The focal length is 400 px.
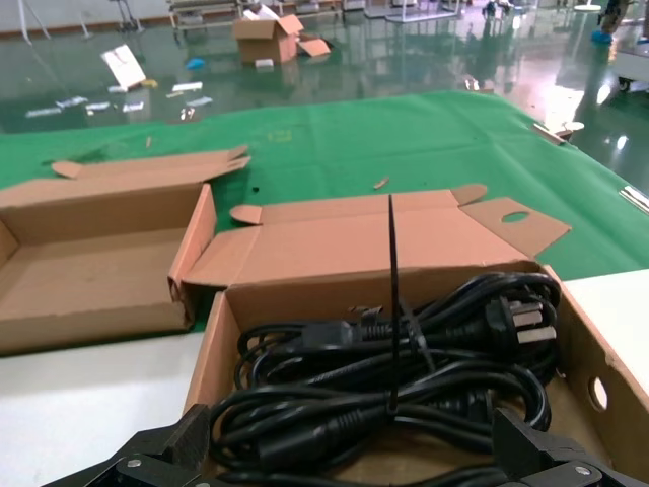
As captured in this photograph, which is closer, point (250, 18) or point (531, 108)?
point (531, 108)

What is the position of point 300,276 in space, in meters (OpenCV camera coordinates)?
(-0.020, 0.024, 0.309)

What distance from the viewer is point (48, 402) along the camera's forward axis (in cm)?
29.1

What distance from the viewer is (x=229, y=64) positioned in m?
4.214

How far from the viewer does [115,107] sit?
10.856 feet

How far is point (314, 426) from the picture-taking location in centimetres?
20.6

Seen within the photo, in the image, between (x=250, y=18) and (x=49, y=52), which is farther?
(x=49, y=52)

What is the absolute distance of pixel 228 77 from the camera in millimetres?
3821

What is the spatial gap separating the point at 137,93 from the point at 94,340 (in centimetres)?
386.2

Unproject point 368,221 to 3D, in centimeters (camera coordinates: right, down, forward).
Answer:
(4.7, -2.7, 44.3)

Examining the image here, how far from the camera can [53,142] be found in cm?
73.9

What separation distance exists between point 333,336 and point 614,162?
8.560ft

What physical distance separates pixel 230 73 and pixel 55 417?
418.1cm

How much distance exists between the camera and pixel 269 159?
24.43 inches

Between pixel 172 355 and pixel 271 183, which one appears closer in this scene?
pixel 172 355

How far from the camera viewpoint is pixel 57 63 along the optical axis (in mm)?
4707

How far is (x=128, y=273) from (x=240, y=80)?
12.125ft

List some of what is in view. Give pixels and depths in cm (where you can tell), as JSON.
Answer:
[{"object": "cables", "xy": [395, 376]}, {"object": "full box", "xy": [218, 346], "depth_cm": 27.0}]
